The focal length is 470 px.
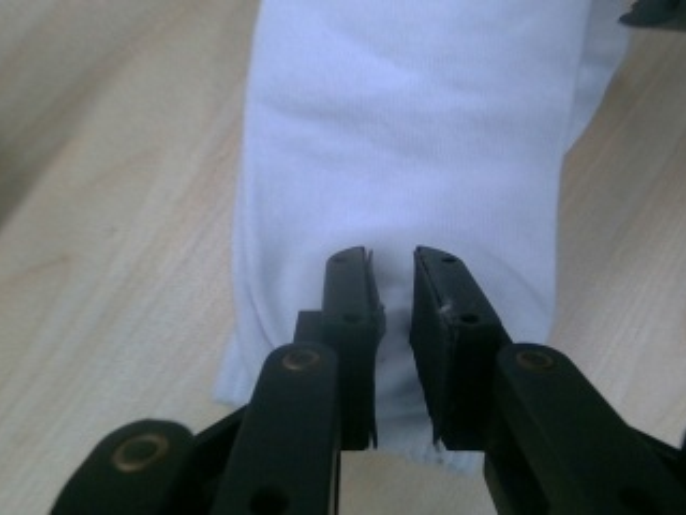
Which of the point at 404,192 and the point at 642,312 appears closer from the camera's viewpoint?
the point at 404,192

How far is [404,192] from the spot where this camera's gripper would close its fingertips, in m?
0.03

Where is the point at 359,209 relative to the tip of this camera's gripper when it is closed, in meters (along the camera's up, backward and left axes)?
(0.020, -0.007, 0.006)

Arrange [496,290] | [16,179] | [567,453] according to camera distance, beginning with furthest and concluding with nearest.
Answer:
[16,179] → [496,290] → [567,453]

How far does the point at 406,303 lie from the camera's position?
0.374 feet

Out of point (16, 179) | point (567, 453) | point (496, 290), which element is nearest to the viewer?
point (567, 453)

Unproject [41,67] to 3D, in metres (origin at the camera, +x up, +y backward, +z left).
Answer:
(0.058, -0.141, 0.092)

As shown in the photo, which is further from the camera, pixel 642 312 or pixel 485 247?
pixel 642 312

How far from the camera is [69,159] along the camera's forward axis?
0.456 ft

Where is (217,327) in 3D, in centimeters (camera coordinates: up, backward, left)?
(-2.1, -13.7, 3.7)

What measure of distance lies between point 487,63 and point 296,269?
74mm

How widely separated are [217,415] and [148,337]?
3.0 centimetres

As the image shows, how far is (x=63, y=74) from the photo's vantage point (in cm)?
14.1

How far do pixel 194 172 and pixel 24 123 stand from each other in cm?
5.3

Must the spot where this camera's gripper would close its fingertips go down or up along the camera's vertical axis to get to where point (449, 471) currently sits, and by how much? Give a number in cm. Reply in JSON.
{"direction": "down", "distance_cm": 5.6}

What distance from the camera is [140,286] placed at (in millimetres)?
137

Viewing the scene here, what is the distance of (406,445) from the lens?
13.3cm

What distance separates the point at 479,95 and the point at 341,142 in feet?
0.13

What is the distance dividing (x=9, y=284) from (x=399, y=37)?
5.11 inches

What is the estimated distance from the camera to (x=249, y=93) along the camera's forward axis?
0.400 ft

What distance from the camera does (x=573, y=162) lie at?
0.15 m

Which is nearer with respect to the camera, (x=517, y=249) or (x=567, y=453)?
(x=567, y=453)

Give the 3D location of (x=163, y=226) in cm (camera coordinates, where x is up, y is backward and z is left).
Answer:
(0.9, -13.9, 5.3)

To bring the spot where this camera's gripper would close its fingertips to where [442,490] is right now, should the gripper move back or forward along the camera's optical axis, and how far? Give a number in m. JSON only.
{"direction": "forward", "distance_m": 0.023}

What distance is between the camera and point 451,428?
0.243 ft

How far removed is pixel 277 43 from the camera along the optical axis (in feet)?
0.40

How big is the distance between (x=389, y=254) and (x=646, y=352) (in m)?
0.09
